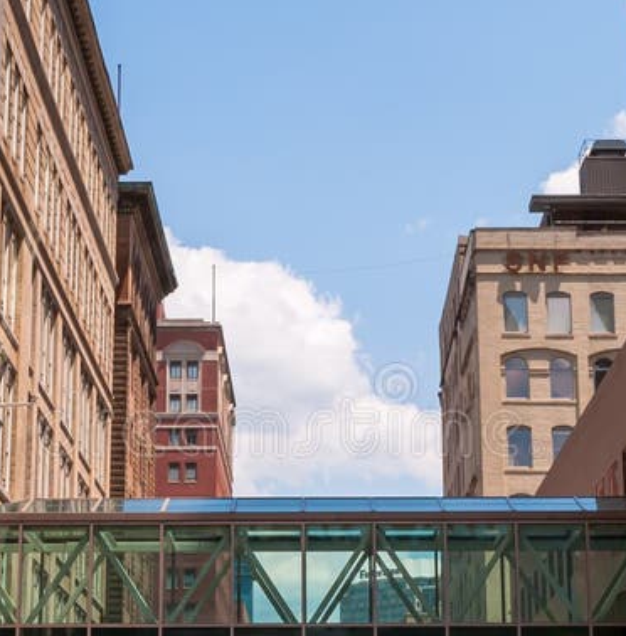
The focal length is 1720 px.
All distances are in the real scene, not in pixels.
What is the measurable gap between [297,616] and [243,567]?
6.14 ft

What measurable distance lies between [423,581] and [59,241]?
106 feet

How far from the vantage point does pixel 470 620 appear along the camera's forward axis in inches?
1734

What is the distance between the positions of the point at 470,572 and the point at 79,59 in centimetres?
4210

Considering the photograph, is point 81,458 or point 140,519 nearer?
point 140,519

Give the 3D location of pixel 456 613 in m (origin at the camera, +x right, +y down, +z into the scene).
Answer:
(3.72, 7.62, 44.05)

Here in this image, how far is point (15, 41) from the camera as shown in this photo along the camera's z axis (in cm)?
6186

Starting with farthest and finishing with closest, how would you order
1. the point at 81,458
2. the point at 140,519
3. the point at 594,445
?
the point at 81,458 > the point at 594,445 > the point at 140,519

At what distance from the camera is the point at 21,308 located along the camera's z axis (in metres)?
60.9

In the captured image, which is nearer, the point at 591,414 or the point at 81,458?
the point at 591,414

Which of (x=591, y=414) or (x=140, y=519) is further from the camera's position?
(x=591, y=414)

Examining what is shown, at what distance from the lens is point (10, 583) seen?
45617 mm

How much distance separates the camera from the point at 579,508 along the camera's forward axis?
45.2 meters

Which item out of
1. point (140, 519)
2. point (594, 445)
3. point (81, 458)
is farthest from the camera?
point (81, 458)

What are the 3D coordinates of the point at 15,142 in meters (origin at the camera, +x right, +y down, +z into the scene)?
(-10.51, -6.21, 61.01)

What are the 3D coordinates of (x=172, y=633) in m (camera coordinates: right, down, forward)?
(-3.60, 8.09, 43.65)

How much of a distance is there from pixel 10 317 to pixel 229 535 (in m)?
17.9

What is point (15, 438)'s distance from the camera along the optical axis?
195ft

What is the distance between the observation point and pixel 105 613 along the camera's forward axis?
149ft

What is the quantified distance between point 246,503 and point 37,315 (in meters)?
21.9

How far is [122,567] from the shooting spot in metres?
44.0

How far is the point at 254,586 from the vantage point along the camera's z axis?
144ft

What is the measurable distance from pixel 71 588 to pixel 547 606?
12.7 meters
